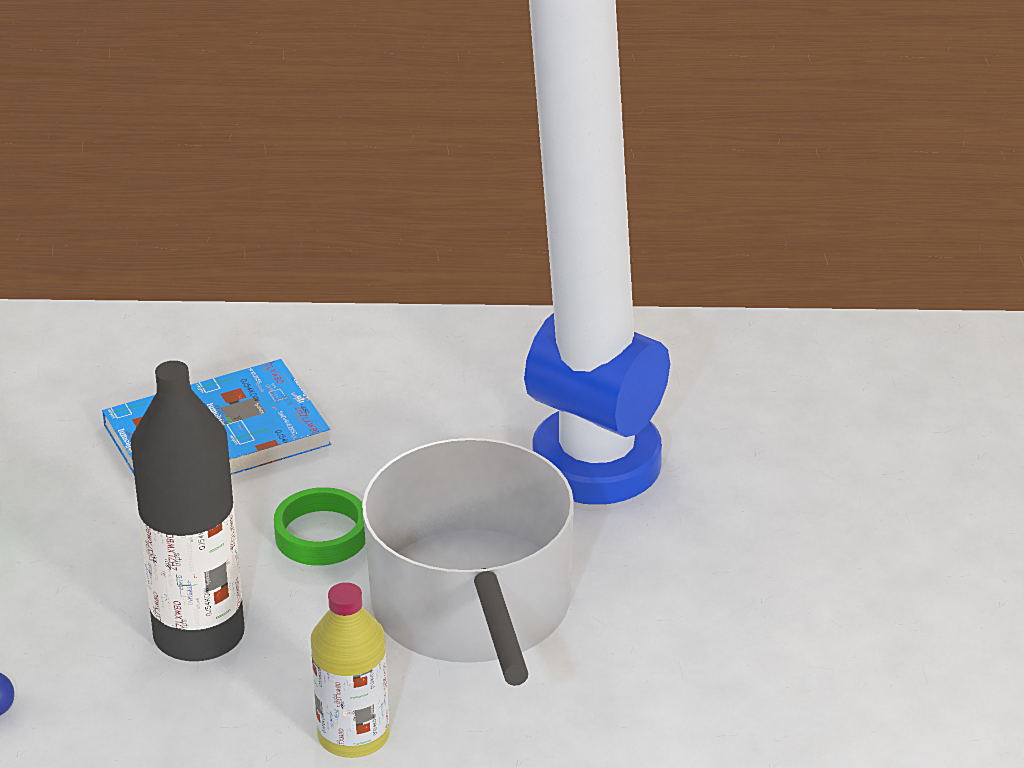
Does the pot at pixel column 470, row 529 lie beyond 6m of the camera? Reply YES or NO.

NO.

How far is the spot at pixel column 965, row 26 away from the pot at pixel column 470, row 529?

2.53m.

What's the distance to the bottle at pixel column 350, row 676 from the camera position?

2.61m.

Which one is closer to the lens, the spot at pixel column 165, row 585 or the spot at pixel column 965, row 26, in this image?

The spot at pixel column 165, row 585.

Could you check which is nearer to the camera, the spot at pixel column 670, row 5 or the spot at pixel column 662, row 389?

The spot at pixel column 662, row 389.

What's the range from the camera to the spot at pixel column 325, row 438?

3.03m.

